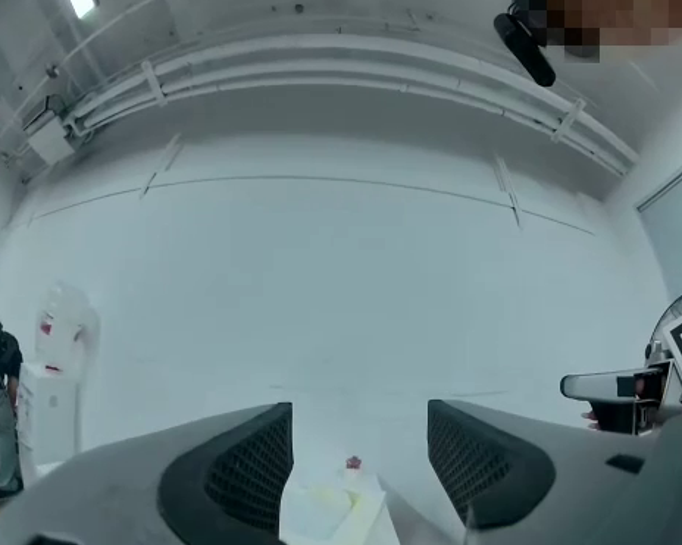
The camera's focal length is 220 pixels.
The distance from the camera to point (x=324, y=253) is 41 inches.
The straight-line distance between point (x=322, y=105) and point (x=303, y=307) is 67 inches.
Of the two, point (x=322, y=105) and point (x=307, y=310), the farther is point (x=322, y=105).
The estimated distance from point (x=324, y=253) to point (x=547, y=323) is 49 inches.
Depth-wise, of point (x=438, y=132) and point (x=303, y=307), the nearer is point (x=303, y=307).
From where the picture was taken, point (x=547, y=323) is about 35 inches away.
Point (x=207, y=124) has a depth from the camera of 63 inches.
